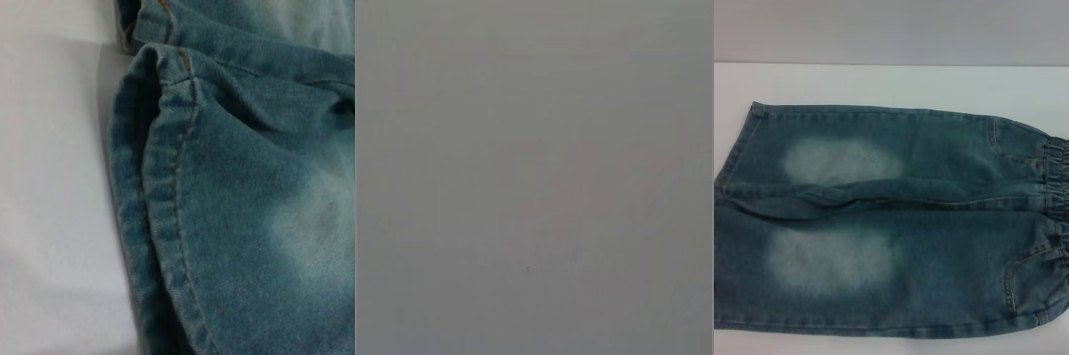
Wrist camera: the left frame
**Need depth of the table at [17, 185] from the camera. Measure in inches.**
About 6.1 in.

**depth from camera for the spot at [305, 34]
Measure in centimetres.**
About 30.6 cm.

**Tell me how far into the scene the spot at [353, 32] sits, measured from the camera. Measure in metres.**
About 0.356 m.

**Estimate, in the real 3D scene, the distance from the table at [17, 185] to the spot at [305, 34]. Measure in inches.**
About 9.0 in.

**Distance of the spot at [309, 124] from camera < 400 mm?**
Yes.

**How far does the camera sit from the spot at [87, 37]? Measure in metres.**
About 0.184 m.

